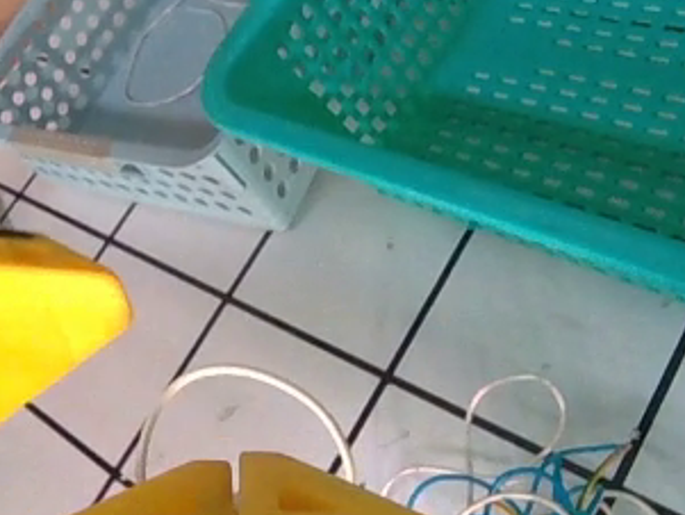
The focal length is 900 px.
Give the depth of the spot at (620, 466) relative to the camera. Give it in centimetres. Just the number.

34.3

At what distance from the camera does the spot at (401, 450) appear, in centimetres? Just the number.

37.9

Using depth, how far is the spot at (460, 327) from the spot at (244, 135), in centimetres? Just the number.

12.3

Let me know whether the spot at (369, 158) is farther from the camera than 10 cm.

yes

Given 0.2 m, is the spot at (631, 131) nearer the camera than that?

no

